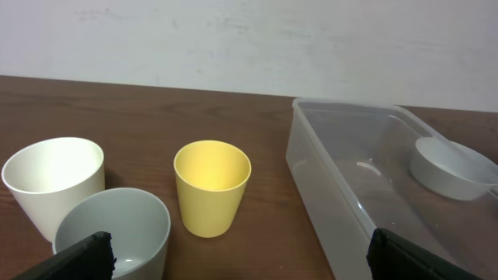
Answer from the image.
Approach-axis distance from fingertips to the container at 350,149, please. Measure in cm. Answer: The container at 350,149: 31.8 centimeters.
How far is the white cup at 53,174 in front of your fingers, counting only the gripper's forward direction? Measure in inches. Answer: 6.2 inches forward.
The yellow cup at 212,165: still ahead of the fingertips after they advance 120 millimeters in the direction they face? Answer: Yes
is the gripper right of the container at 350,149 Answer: No
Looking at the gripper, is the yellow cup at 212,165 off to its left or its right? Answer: left
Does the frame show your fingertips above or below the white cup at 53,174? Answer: In the frame, the fingertips are below the white cup at 53,174.
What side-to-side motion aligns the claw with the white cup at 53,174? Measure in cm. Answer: It's 18.3 centimeters left.
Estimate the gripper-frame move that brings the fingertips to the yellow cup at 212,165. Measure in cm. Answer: It's 2.6 centimeters left, 7.7 centimeters down and 19.2 centimeters forward in the gripper's frame.
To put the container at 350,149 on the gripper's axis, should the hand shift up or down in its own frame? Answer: For pointing at the container at 350,149, the required vertical shift in the gripper's frame is down.
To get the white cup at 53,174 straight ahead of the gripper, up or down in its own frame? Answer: In the gripper frame, the vertical direction toward the white cup at 53,174 is down.
